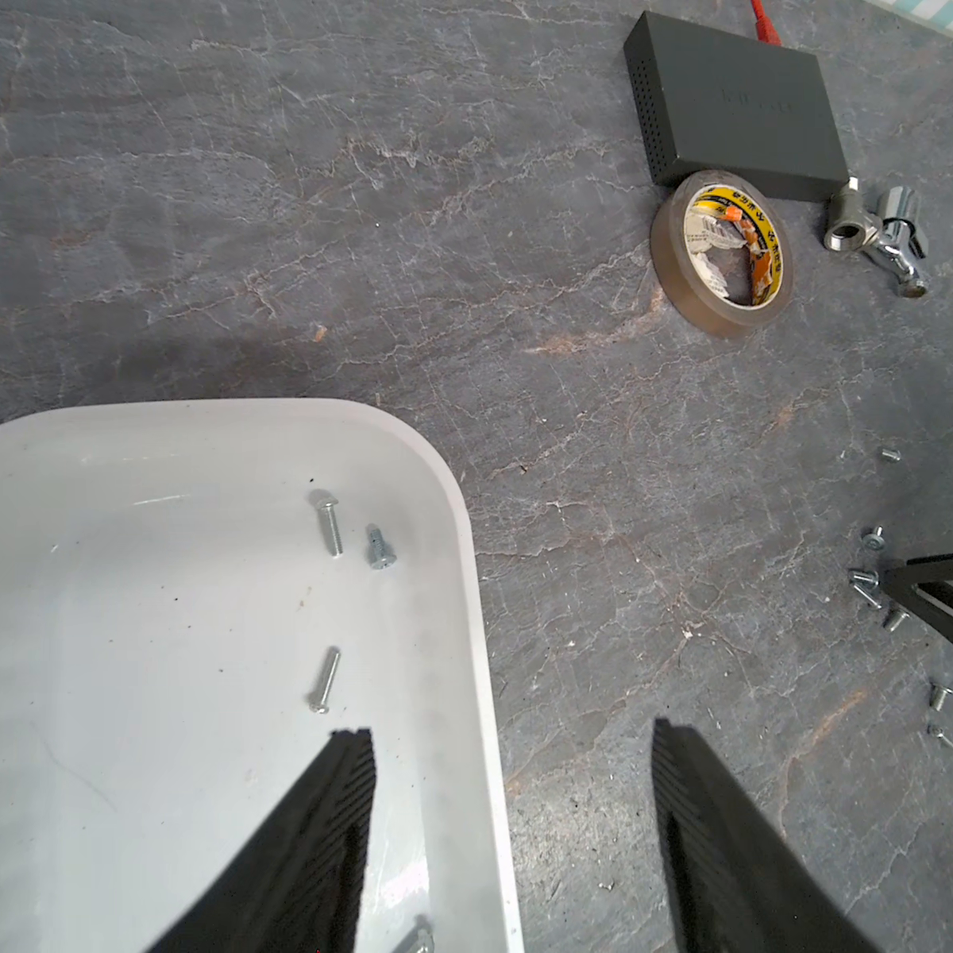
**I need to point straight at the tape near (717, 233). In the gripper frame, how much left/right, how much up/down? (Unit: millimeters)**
138 right, then 57 up

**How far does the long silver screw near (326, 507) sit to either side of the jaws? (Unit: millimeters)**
78 left

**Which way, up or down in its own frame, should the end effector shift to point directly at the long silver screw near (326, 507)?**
down

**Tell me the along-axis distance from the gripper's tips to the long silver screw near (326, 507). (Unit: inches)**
5.4

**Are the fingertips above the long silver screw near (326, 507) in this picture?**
no

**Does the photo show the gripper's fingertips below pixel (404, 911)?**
no

